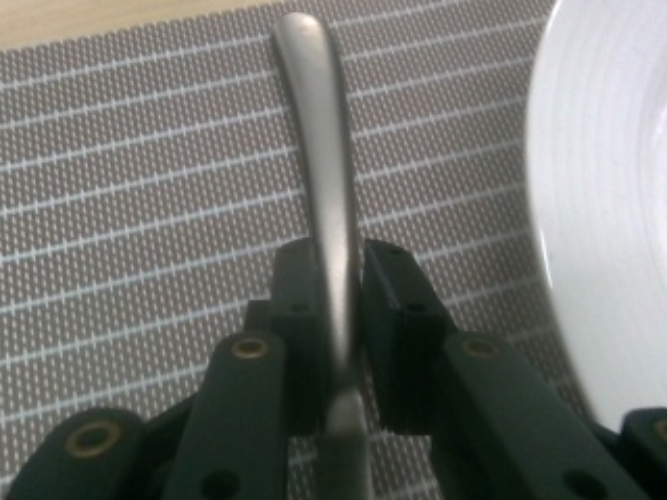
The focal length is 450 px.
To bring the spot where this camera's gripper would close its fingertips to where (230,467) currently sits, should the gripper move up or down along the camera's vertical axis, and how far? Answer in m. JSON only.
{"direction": "down", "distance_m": 0.016}

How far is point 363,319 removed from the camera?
9.4 cm

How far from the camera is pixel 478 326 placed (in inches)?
4.50

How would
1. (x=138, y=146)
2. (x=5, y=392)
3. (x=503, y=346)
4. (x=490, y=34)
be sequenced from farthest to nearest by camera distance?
(x=490, y=34), (x=138, y=146), (x=5, y=392), (x=503, y=346)

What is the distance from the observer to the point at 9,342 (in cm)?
10.0

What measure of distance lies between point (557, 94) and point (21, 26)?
147 millimetres

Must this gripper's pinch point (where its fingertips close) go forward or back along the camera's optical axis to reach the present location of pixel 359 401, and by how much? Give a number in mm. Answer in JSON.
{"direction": "back", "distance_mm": 24}

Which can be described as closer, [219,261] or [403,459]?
[403,459]

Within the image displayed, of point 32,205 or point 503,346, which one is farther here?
point 32,205

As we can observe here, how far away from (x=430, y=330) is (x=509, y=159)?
75 millimetres

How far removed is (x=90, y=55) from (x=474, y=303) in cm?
12.6

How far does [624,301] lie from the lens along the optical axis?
8.8 centimetres

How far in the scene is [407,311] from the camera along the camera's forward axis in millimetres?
74

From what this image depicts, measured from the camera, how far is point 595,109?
99 mm

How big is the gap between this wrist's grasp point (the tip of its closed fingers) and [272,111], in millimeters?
50

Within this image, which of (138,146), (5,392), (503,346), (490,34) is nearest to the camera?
(503,346)

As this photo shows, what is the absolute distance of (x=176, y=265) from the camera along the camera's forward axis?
11.0 cm

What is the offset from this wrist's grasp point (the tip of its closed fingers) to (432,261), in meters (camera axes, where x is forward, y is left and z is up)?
(0.004, -0.025, 0.005)

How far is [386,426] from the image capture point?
80 millimetres

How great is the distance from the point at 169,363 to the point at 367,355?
4.7 cm

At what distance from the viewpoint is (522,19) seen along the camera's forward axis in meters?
0.143

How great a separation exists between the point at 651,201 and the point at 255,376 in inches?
3.80

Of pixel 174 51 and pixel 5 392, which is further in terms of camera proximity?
pixel 174 51

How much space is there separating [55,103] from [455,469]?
13.0cm

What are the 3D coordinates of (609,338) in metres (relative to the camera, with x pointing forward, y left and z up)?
(0.084, -0.049, -0.016)

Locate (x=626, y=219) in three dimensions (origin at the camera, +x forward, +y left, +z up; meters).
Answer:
(0.095, -0.058, 0.006)

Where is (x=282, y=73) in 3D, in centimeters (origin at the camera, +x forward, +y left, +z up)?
(12.2, 1.4, 4.8)
